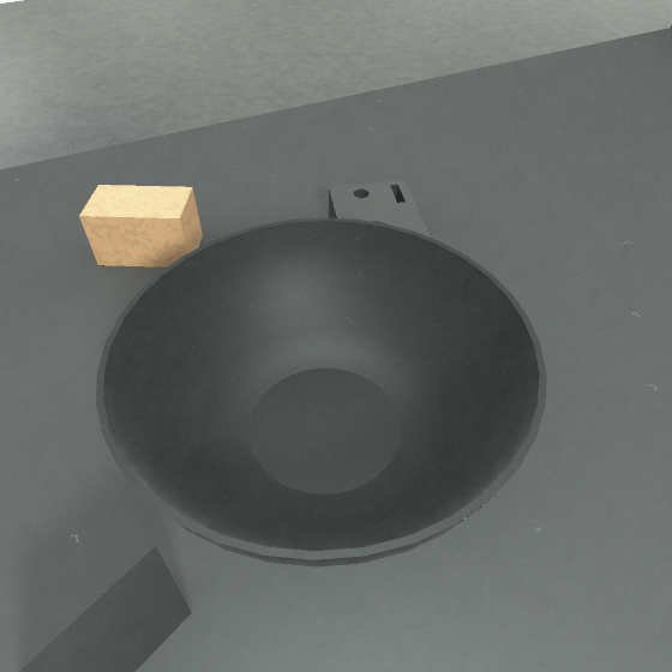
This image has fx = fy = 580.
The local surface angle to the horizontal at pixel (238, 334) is 46°.
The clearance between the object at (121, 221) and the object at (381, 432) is 0.070 m.
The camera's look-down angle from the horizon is 46°.
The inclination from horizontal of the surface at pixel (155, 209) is 0°.
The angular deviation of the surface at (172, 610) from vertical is 0°.
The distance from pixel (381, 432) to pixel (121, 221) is 0.215 m.
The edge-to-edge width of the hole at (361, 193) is 0.011 m.
